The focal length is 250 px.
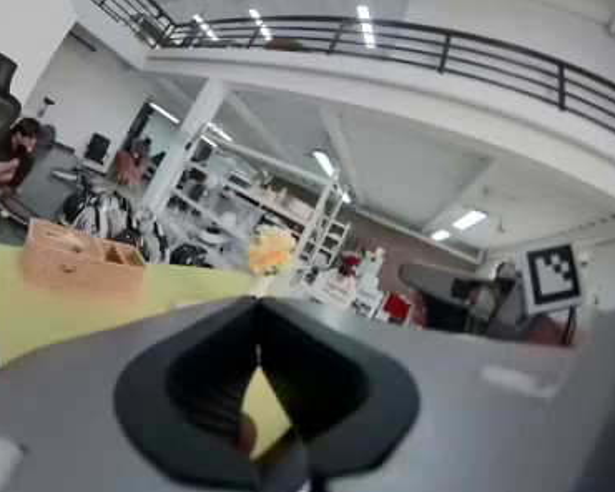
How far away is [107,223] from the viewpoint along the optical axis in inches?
70.86

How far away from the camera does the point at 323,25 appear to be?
2741 millimetres

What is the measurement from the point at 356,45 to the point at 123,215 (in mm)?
3464

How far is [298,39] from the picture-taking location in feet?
8.771

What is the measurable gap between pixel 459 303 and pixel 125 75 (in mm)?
6648

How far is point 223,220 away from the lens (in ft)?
8.915

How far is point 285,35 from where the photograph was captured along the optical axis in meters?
2.973

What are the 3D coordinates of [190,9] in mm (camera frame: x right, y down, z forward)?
(-3015, -6436, 4377)

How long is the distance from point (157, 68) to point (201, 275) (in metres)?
4.470

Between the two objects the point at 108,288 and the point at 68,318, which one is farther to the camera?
the point at 108,288

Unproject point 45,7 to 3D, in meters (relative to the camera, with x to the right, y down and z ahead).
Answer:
(-2.699, -2.360, 0.915)

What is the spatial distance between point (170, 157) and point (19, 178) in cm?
186.4

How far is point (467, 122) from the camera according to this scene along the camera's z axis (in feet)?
6.344

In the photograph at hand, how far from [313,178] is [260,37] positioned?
2.776 m

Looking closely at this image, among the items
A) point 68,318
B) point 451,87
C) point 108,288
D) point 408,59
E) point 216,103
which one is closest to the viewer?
point 68,318

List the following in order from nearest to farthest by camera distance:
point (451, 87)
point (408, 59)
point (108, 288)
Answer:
point (108, 288) < point (451, 87) < point (408, 59)

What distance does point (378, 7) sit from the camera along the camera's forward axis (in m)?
3.936

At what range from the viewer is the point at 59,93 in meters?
2.834

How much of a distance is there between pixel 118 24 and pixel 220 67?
2520 mm

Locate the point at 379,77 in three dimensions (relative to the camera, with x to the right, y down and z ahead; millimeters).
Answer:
(769, -1557, 2065)

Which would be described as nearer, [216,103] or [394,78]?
[394,78]

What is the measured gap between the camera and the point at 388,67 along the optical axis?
2048 mm

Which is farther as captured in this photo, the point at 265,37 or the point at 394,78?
the point at 265,37
